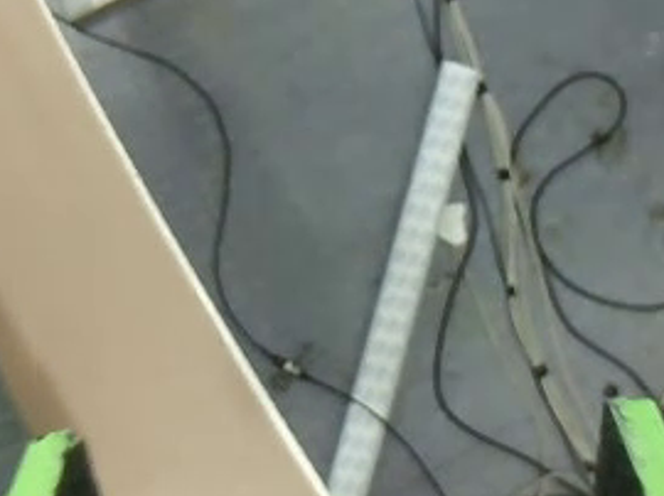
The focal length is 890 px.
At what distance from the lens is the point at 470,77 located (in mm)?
1385

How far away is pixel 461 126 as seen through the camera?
4.525 ft

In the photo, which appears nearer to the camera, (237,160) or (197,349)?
(197,349)

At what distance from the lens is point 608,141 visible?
140.3 cm

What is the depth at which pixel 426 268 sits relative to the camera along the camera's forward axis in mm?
1373

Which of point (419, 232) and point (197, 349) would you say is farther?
point (419, 232)

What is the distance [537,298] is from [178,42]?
27.42 inches

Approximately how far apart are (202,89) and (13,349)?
96.8cm

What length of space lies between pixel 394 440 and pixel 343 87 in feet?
1.822

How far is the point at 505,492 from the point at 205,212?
636 millimetres

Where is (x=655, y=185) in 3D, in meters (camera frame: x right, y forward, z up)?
(0.528, 1.399, 0.101)

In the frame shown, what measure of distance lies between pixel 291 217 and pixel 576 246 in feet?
1.484

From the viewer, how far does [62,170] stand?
474mm

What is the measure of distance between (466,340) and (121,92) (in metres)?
0.664

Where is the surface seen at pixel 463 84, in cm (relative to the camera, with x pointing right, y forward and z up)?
(20.6, 138.5, 25.7)

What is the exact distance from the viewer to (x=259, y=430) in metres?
0.467

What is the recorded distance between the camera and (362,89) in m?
1.394

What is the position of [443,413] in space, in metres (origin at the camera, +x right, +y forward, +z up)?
(0.170, 1.354, -0.256)

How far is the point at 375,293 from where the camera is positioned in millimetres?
1367

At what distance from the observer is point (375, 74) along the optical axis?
139.6cm

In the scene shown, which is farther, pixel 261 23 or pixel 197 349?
pixel 261 23
